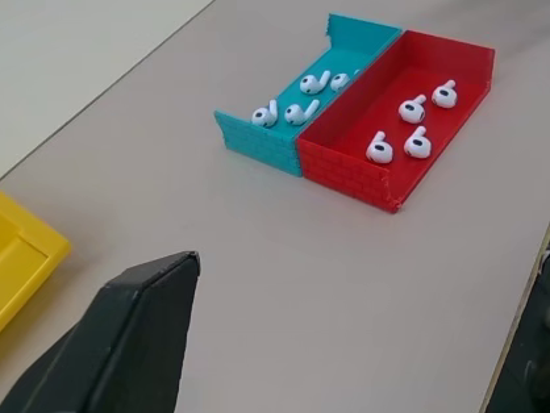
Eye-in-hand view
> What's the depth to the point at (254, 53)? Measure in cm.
It's about 47 cm away.
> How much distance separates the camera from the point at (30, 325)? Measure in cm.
About 31 cm from the camera.
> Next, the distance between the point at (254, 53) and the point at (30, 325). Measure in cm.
I get 29 cm.
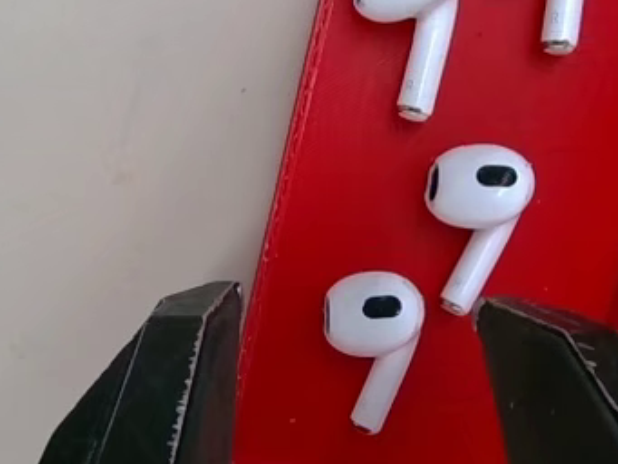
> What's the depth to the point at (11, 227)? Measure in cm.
It's about 12 cm away.
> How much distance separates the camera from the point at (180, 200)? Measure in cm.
About 13 cm from the camera.
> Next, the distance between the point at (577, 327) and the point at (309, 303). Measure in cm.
I get 6 cm.
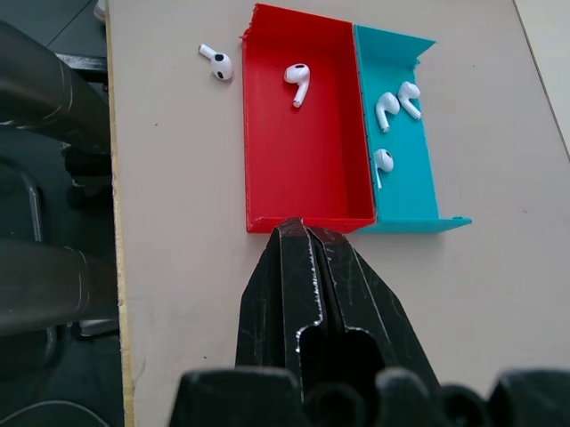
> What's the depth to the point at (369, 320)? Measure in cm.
It's about 6 cm away.
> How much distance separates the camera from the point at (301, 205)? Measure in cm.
About 23 cm from the camera.
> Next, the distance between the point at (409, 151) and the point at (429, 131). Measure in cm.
I get 3 cm.
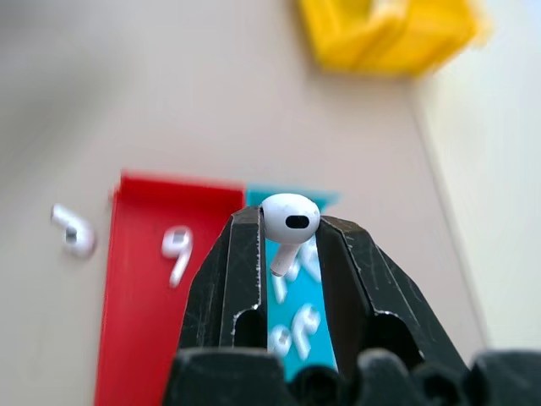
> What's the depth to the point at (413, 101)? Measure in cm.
It's about 35 cm away.
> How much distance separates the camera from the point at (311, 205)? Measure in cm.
About 10 cm from the camera.
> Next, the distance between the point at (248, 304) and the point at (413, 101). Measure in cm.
I get 35 cm.
